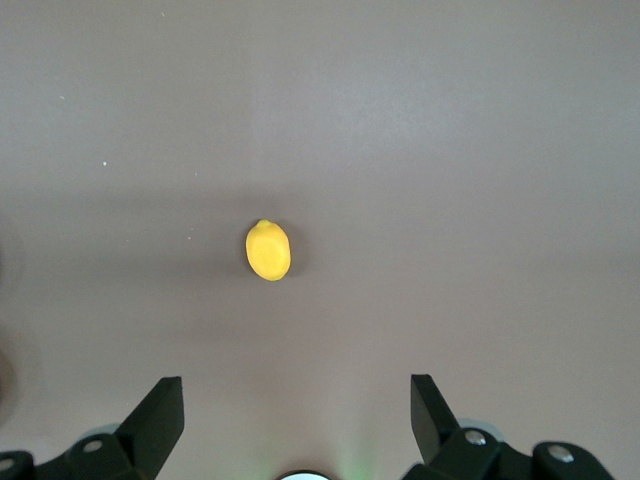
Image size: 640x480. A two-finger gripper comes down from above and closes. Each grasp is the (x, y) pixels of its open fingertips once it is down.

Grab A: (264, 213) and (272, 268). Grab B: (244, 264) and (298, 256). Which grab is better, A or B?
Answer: B

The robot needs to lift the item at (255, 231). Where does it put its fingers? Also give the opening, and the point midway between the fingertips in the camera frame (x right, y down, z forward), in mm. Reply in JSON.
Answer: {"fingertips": [[242, 249], [296, 246]], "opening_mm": 81, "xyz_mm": [-79, 10, 573]}

